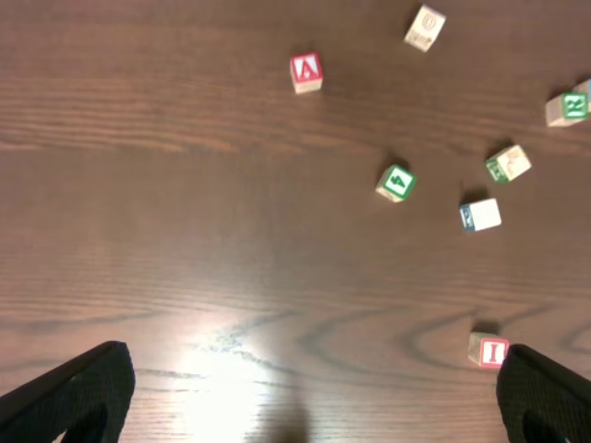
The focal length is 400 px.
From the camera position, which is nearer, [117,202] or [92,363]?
[92,363]

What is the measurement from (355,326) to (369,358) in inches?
1.58

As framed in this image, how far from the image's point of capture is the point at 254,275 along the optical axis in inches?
17.75

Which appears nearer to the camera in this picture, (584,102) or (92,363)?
(92,363)

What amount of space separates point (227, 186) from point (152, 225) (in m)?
0.094

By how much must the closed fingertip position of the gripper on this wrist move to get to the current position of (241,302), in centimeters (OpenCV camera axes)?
(-6.2, 5.6, 35.4)

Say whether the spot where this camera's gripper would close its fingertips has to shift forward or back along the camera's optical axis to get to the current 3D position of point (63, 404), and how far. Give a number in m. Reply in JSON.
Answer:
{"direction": "back", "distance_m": 0.022}

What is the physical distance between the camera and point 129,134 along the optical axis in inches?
17.85

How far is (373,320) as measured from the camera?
45.2cm

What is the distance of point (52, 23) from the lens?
1.497 ft

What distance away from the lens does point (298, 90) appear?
1.479 ft

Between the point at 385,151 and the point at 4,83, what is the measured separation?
43.4 centimetres

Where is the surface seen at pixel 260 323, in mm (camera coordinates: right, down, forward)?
(-39, 113, 449)

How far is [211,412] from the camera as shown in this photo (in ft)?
1.459

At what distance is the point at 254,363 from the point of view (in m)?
0.447

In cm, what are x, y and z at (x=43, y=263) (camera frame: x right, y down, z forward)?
(-27.5, 4.6, 44.6)

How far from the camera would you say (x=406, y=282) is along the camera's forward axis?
0.454 m

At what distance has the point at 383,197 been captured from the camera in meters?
0.457

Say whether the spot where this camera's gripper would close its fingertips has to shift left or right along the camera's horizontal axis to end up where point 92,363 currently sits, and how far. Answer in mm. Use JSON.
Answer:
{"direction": "left", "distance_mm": 44}

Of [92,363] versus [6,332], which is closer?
[92,363]

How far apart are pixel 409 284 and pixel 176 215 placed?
274 mm

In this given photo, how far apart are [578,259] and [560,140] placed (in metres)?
0.143

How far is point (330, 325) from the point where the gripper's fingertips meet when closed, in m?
0.367

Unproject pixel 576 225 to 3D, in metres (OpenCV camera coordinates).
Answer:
(0.337, 0.005, 0.462)

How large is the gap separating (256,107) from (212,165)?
83mm
